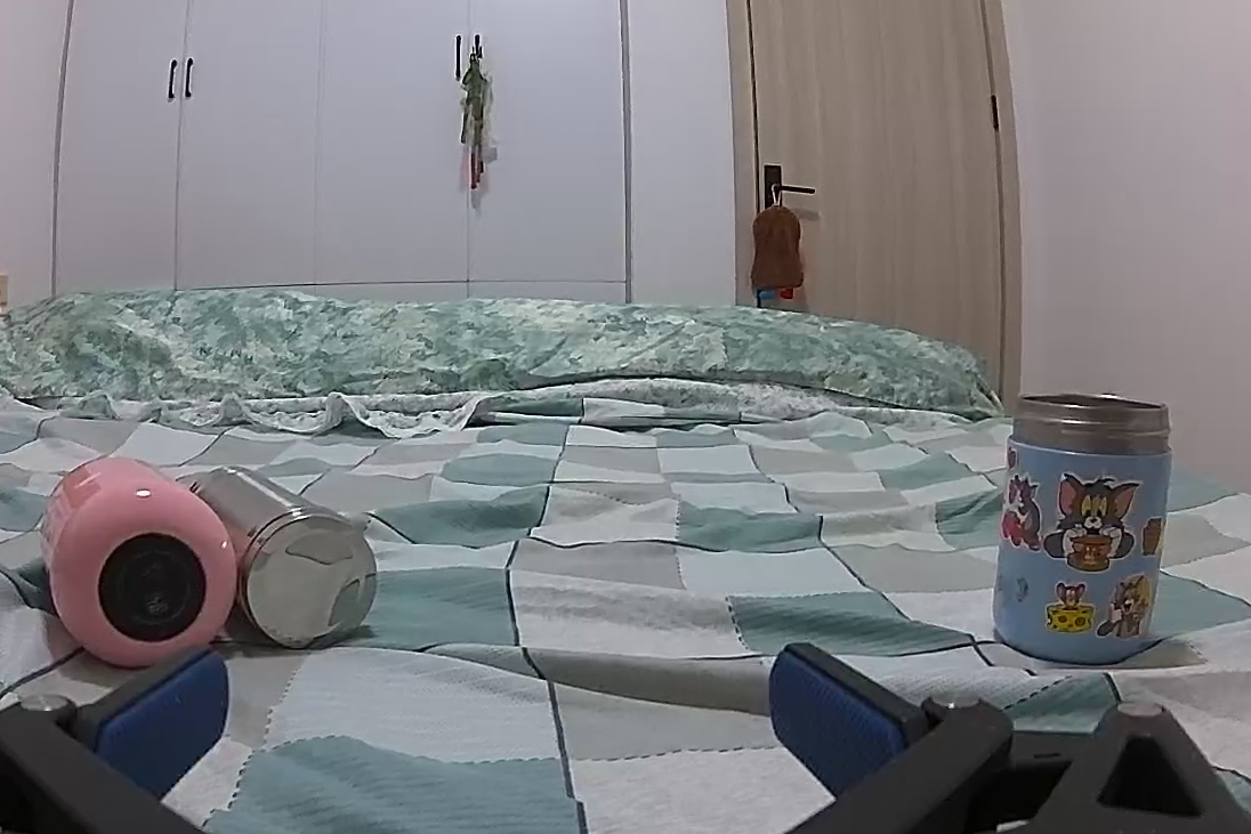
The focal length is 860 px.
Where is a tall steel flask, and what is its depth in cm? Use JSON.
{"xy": [305, 557], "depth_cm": 35.7}
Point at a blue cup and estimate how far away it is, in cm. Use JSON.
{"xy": [1084, 459], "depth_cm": 28.6}
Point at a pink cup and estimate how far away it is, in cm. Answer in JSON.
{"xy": [139, 557], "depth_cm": 31.0}
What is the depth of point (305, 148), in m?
2.22
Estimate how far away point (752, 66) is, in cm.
214.2
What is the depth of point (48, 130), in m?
2.19
